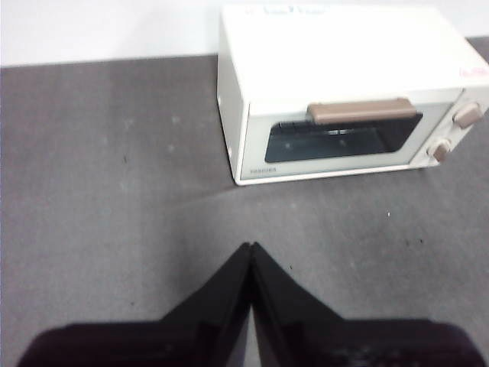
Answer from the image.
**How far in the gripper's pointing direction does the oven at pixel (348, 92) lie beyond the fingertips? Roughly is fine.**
13 inches forward.

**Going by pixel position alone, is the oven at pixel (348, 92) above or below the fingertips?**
The oven at pixel (348, 92) appears above the fingertips in the photo.

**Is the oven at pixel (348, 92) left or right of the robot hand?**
Going by the photo, right.

